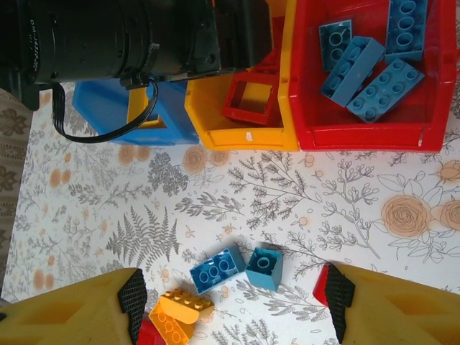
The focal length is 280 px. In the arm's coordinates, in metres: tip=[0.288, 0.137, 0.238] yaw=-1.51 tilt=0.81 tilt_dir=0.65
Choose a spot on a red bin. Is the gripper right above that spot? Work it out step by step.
Red bin: pixel (363, 140)
Where the gripper would land: (346, 246)
Offset right in the picture: about 0.030 m
Offset up in the picture: about 0.096 m
Picture right, in the arm's axes = (cos(yaw), sin(yaw)) = (cos(-1.51), sin(-1.51)) = (0.061, -0.998)
Picture up, in the arm's axes = (-sin(yaw), cos(yaw)) = (0.998, 0.061)
Move = offset right * picture right + offset up * picture up = 0.030 * (0.061, -0.998) + 0.096 * (0.998, 0.061) = (0.098, -0.024) m
New position = tip + move = (0.288, 0.137) + (0.098, -0.024) = (0.386, 0.113) m
Distance to move = sqrt(0.098^2 + (-0.024)^2) = 0.101 m
Lined up (within 0.02 m)? 0.101 >= 0.02, so no
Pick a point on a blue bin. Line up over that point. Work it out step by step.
Blue bin: pixel (169, 118)
Where the gripper would land: (346, 246)
Offset right in the picture: about -0.164 m
Offset up in the picture: about 0.143 m
Picture right, in the arm's axes = (cos(yaw), sin(yaw)) = (cos(-1.51), sin(-1.51)) = (0.061, -0.998)
Picture up, in the arm's axes = (-sin(yaw), cos(yaw)) = (0.998, 0.061)
Move = offset right * picture right + offset up * picture up = -0.164 * (0.061, -0.998) + 0.143 * (0.998, 0.061) = (0.133, 0.172) m
New position = tip + move = (0.288, 0.137) + (0.133, 0.172) = (0.421, 0.309) m
Distance to move = sqrt(0.133^2 + 0.172^2) = 0.217 m
Lined up before the move (within 0.02 m)? 0.217 >= 0.02, so no
